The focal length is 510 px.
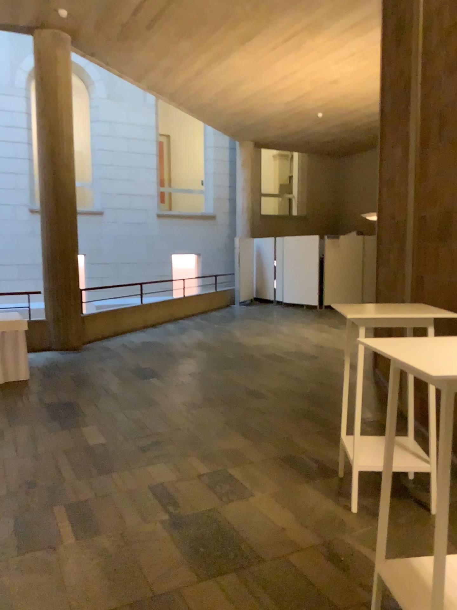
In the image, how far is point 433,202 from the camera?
4.18 meters

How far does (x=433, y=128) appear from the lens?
4.05 metres

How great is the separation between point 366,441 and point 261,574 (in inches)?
33.7

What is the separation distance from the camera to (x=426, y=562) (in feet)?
6.27

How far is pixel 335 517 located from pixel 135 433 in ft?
6.23

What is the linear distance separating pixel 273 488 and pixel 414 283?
227cm

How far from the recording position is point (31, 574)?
7.81 ft

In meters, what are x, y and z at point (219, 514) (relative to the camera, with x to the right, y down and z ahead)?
(-0.05, 1.24, 2.89)

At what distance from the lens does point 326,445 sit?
3.89 meters

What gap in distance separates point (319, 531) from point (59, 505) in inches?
60.1

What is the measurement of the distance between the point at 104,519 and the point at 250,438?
1.48 meters

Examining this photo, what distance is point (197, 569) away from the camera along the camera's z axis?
2418 millimetres

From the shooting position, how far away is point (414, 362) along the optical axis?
62.6 inches

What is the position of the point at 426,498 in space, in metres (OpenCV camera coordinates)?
(1.19, 1.19, 3.02)

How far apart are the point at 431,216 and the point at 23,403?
13.6 ft

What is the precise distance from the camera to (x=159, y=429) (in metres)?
4.27

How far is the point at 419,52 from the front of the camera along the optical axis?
3.85 metres

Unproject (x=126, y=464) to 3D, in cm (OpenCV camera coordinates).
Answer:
(-72, 117, 357)
